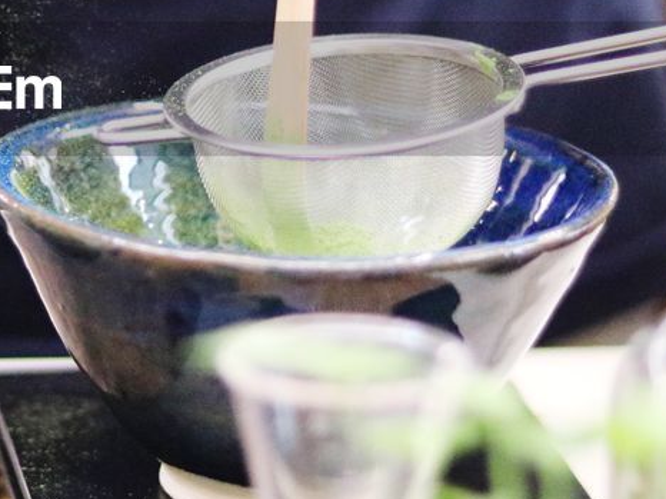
Prompt: What depth does the camera see the fine mesh sieve at (375, 135) at, in m? Tell me briefly.
Response: 0.800 m from the camera.

Prompt: From this vantage point, how far off is the blue glazed ceramic bowl at (203, 280), in m? Tell me briefly.
Response: Approximately 0.689 m.

